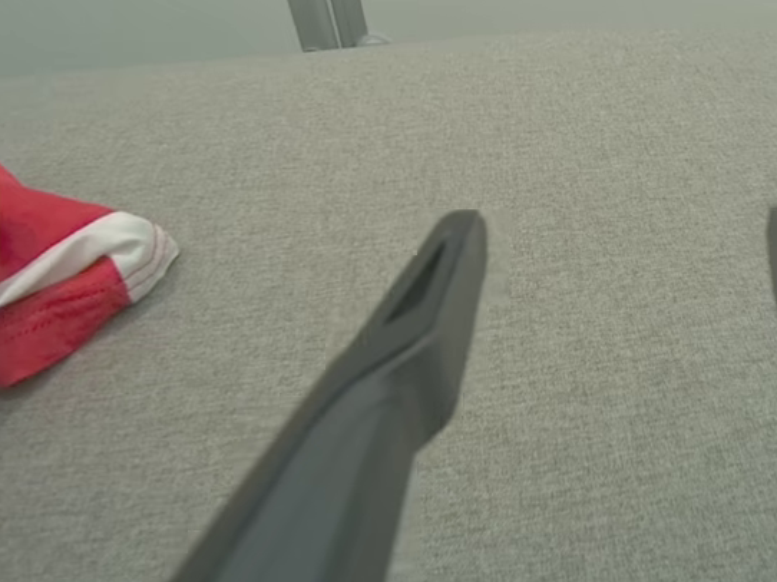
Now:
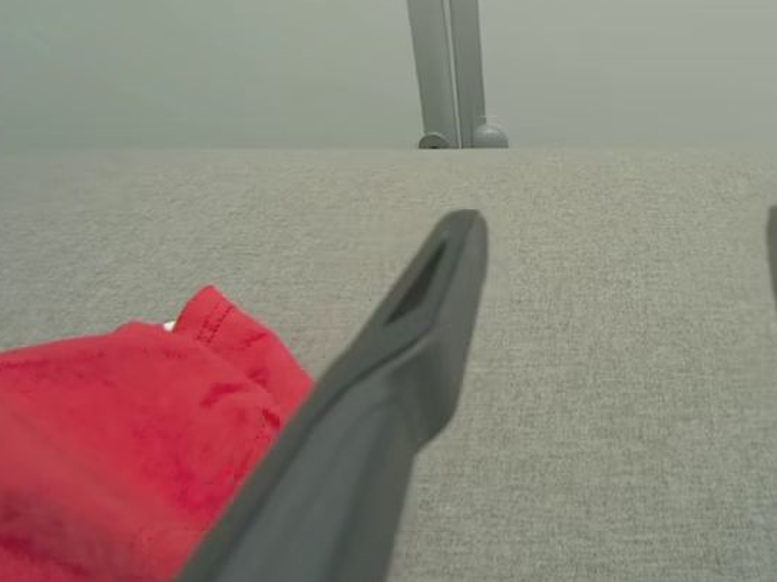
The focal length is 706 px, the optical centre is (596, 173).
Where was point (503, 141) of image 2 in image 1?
[388, 42]
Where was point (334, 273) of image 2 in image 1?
[173, 174]
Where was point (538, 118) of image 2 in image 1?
[421, 21]
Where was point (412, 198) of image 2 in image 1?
[263, 95]
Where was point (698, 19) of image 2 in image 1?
out of view
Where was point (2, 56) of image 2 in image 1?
out of view
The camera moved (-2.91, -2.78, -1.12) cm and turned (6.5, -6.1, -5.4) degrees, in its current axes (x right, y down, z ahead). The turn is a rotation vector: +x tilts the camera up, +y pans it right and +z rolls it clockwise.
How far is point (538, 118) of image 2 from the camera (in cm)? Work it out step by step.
Match in image 1: (421, 21)
Lens distortion: small
With the camera's turn undone = (421, 21) rotated by (-6.5, 6.1, 5.4) degrees = (512, 94)
Shift in x = 512 - 538 = -26 px
Pixels from centre = 512 - 596 = -84 px
Depth = (focal length · move right - pixels from centre · move ahead) / shift = (706 · (-2.91) - (-84) · (-1.12)) / (-26) = (-2054.46 - 94.08) / (-26) = -2148.54 / (-26) = 82.6 cm
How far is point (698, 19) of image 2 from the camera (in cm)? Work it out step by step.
Match in image 1: out of view, so can't triangulate
Depth ≈ 78.0 cm
